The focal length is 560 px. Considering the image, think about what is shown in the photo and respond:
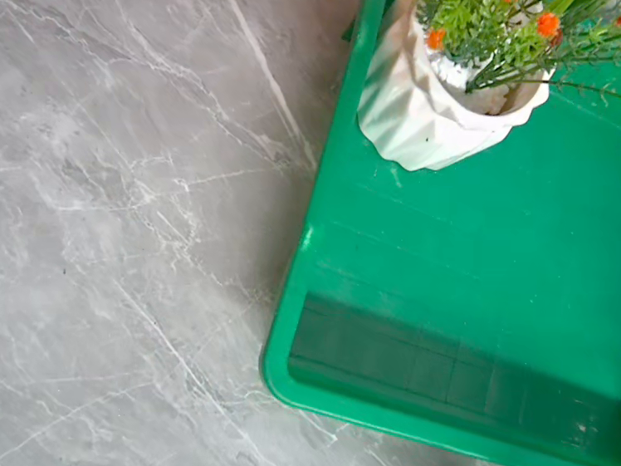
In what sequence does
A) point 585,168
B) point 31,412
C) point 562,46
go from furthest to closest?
point 585,168, point 31,412, point 562,46

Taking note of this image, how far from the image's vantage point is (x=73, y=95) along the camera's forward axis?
12.17 inches

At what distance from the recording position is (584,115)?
396 mm

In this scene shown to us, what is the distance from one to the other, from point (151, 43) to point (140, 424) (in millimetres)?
196

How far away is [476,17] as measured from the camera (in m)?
0.23

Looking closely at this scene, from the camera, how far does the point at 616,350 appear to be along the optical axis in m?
0.38

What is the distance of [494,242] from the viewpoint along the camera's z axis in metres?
0.36

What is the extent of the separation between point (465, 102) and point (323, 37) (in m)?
0.10

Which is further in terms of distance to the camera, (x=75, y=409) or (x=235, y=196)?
(x=235, y=196)

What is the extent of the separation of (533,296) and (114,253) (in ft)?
0.86

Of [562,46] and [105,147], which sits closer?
[562,46]

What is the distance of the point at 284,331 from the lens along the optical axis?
0.26m

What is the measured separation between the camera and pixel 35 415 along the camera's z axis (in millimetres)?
283

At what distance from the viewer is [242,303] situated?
1.043 ft

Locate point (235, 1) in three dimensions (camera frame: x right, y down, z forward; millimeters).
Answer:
(-43, -125, 340)

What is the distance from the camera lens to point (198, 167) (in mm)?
321

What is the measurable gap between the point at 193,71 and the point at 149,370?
0.16m

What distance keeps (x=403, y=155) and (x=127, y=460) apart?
0.22 meters

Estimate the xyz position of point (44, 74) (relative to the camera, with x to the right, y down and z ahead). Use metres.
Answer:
(-0.139, -0.076, 0.307)

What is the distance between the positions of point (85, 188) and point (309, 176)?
0.405 ft

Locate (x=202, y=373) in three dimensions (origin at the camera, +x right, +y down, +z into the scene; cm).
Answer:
(-6.0, 7.4, 30.7)

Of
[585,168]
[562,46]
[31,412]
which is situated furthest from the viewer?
[585,168]

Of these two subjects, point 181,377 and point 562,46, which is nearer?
point 562,46
